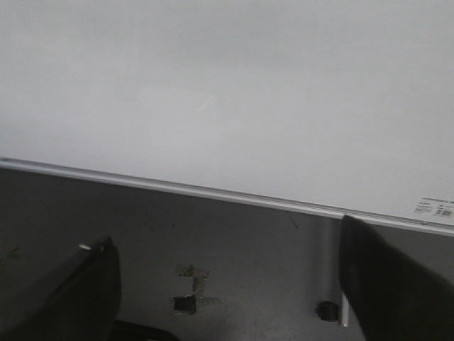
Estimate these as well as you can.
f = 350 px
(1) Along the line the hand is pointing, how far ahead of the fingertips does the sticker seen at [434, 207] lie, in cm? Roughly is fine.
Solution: Approx. 27cm.
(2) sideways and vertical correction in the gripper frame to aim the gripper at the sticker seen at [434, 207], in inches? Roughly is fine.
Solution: Shift 9in to the right and 5in down.
